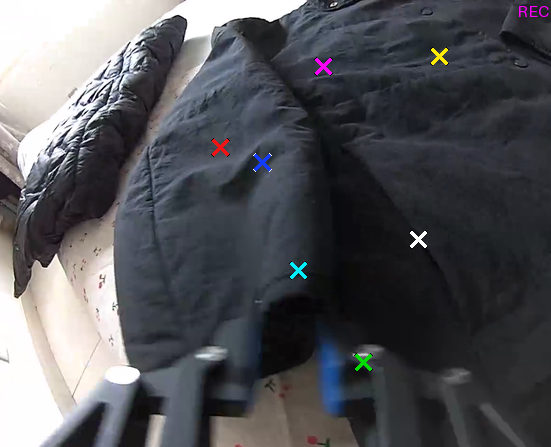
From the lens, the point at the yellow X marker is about 22.8 cm away.
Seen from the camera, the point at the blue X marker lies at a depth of 17.0 cm.
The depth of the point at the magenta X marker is 25.8 cm.
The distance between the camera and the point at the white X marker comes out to 14.8 cm.
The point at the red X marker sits 20.3 cm from the camera.
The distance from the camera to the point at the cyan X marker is 11.0 cm.
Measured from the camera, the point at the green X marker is 7.4 cm away.
